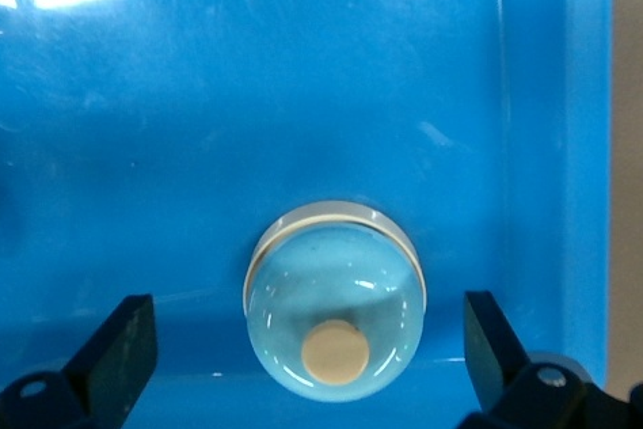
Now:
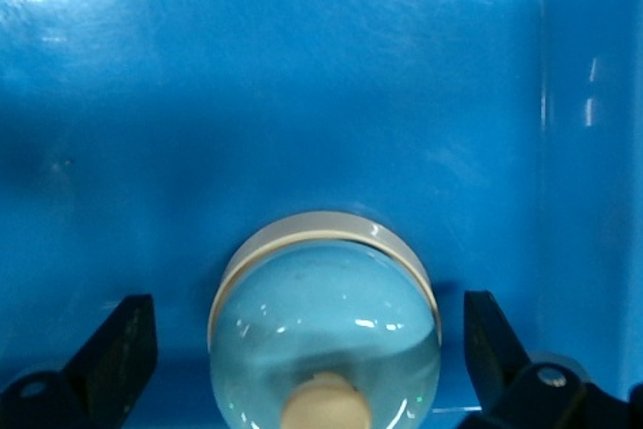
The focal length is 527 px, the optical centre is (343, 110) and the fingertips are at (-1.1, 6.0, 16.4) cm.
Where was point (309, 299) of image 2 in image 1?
[322, 266]
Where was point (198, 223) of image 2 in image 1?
[233, 211]
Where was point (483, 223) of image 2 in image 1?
[460, 208]
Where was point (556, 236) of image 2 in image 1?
[516, 220]
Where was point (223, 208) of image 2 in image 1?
[253, 199]
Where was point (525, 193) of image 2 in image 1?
[492, 184]
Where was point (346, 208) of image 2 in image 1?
[350, 198]
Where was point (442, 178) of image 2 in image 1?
[427, 171]
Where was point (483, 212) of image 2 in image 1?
[459, 199]
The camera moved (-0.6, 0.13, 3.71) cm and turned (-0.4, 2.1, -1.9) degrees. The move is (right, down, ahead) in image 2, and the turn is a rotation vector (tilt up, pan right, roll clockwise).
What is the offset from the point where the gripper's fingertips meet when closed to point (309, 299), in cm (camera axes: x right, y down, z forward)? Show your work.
Same point in image 1: (322, 266)
Lens distortion: small
With the camera's turn undone = (322, 266) rotated by (0.4, -2.1, 1.9) degrees = (298, 261)
Shift in y = 261 - 299 = -38 px
Pixels from centre = 261 - 110 = 151 px
Depth = (focal length * move down - pixels from centre * move ahead) / shift = (527 * 0.13 - 151 * 3.71) / (-38) = (68.51 - 560.21) / (-38) = -491.7 / (-38) = 12.9 cm
Right of the camera = (x - centre x) * depth / focal length = (309 - 343) * 12.9 / 527 = -0.8 cm
Down from the camera = (y - centre y) * depth / focal length = (299 - 110) * 12.9 / 527 = 4.6 cm
Offset = (right, down, depth) - fingertips = (-0.8, 4.6, 12.9) - (-1.1, 6.0, 16.4) = (0.3, -1.4, -3.5) cm
Between the fingers? maybe
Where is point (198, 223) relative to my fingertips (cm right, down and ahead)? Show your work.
Same point in image 1: (233, 211)
Lens distortion: small
With the camera's turn undone = (233, 211) rotated by (0.4, -2.1, 1.9) degrees = (210, 204)
Shift in y = 204 - 223 = -19 px
Pixels from centre = 204 - 110 = 94 px
Depth = (focal length * move down - pixels from centre * move ahead) / shift = (527 * 0.13 - 94 * 3.71) / (-19) = (68.51 - 348.74) / (-19) = -280.23 / (-19) = 14.7 cm
Right of the camera = (x - centre x) * depth / focal length = (198 - 343) * 14.7 / 527 = -4.0 cm
Down from the camera = (y - centre y) * depth / focal length = (223 - 110) * 14.7 / 527 = 3.2 cm
Offset = (right, down, depth) - fingertips = (-4.0, 3.2, 14.7) - (-1.1, 6.0, 16.4) = (-2.9, -2.8, -1.7) cm
Between the fingers? no
